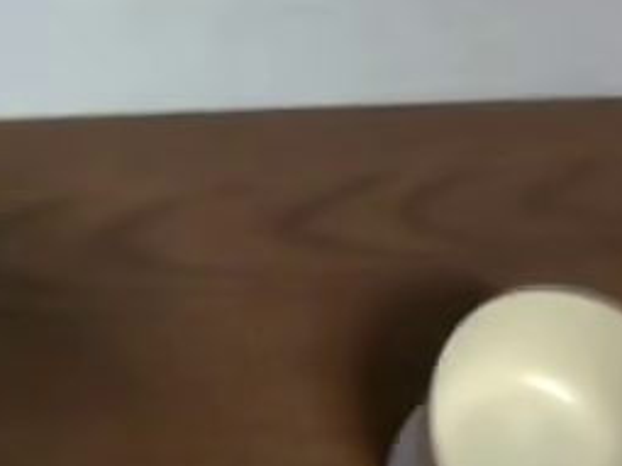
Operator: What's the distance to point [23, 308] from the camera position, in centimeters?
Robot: 45.2 centimeters
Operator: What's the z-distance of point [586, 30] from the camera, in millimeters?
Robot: 623 millimeters
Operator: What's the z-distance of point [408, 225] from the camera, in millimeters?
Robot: 560 millimeters
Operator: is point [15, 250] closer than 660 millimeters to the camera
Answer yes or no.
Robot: yes
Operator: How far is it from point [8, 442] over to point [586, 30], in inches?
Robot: 19.9 inches
